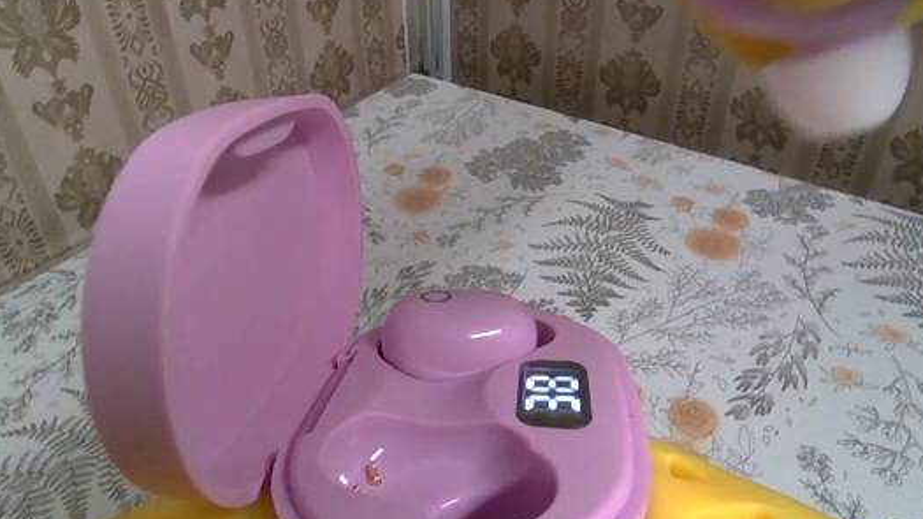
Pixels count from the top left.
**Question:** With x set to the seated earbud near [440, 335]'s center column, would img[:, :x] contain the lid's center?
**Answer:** yes

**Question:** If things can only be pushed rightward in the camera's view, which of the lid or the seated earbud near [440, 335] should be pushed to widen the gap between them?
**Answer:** the seated earbud

